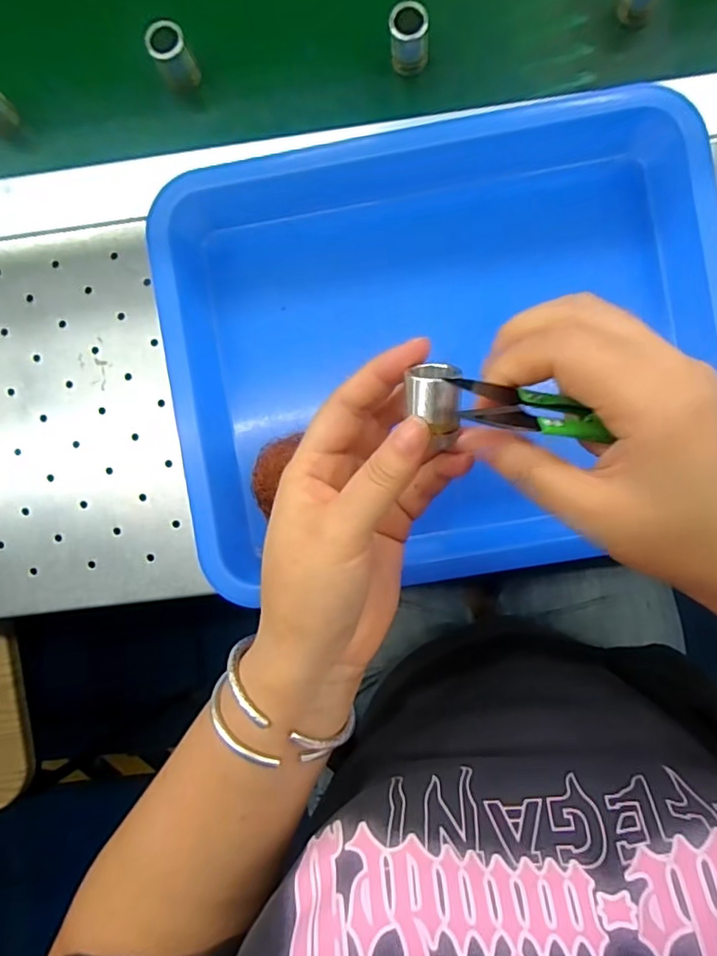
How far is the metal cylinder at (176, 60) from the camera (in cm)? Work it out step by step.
Opposite edges: (155, 20), (187, 91)
Real span: about 4.9 cm
Span in the image = sqrt((187 - 155)^2 + (91 - 20)^2) = 78 px
Focal length: about 540 px
Depth = focal length * real span / span in the image = 540 * 4.9 / 78 = 33.9 cm
